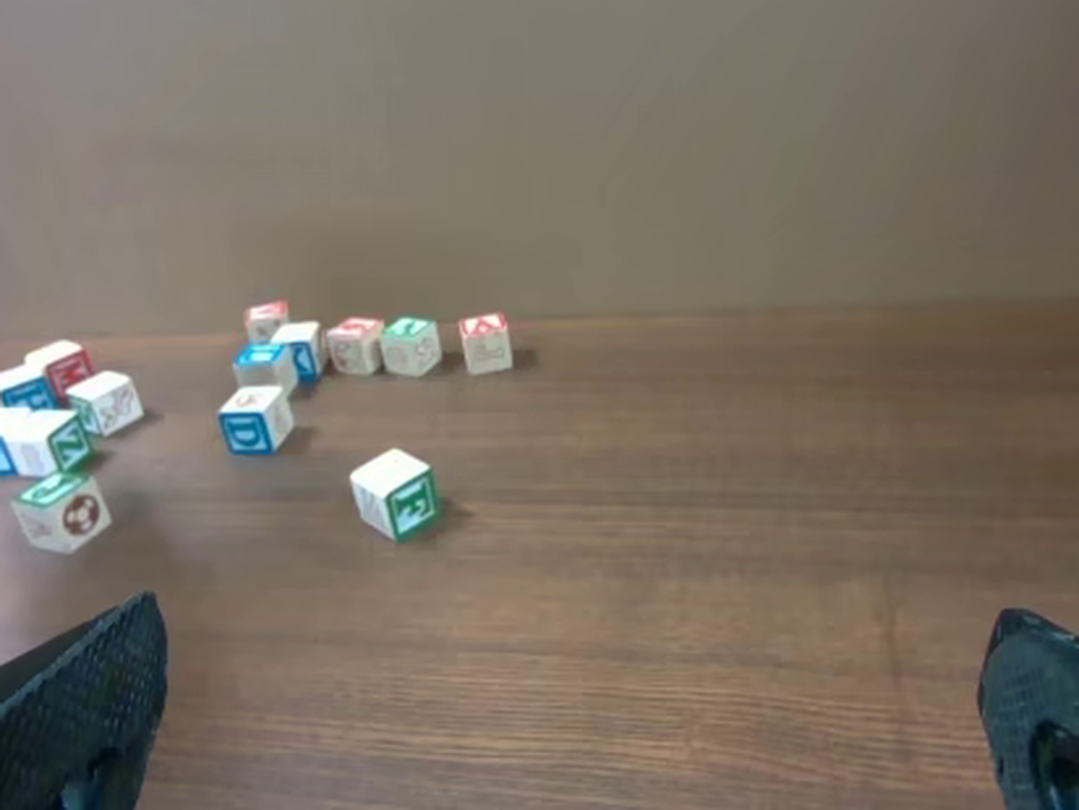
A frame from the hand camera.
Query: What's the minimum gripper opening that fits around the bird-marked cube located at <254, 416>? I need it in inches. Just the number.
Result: 1.6
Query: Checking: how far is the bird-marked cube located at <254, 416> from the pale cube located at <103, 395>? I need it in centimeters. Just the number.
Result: 12.4
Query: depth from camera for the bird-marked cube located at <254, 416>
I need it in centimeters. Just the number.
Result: 50.3
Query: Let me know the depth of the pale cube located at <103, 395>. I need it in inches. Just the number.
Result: 21.5
